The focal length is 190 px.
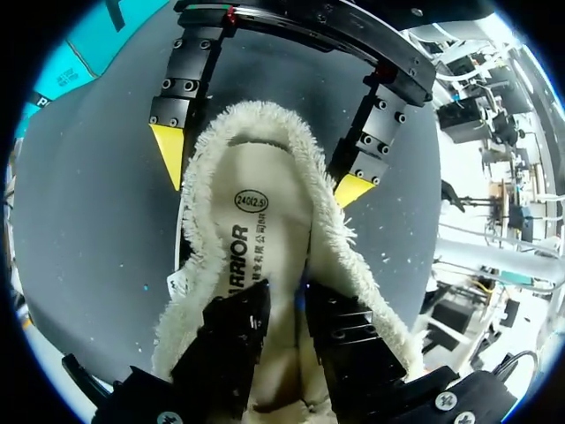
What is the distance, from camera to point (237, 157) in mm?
84

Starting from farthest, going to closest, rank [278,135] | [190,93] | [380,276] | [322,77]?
1. [380,276]
2. [322,77]
3. [278,135]
4. [190,93]

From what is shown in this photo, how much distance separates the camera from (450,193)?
0.638 metres

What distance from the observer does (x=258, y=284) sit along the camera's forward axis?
0.341 ft

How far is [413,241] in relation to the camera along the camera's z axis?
0.562ft

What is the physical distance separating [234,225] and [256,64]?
0.129 m

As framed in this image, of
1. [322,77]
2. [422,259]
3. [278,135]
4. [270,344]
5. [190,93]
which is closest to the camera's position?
[190,93]

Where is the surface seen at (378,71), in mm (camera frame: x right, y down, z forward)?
(45, -76, 65)

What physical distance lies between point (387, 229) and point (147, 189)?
0.639ft

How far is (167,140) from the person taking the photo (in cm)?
6.6

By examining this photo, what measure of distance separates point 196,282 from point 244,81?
0.137 metres

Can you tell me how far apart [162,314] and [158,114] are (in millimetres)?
128

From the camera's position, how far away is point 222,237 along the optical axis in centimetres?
9.1

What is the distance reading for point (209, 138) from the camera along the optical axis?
0.066m

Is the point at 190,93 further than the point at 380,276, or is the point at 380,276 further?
the point at 380,276

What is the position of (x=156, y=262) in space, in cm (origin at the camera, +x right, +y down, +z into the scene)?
(-9.0, 2.9, 9.9)

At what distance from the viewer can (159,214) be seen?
0.098 m

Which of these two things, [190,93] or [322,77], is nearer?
[190,93]

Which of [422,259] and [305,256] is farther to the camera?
[422,259]

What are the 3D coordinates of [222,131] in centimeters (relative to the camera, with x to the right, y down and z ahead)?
(-2.9, -3.7, 6.8)

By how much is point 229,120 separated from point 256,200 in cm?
4.1

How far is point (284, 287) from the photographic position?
114 millimetres

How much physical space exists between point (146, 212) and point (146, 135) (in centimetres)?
5.4
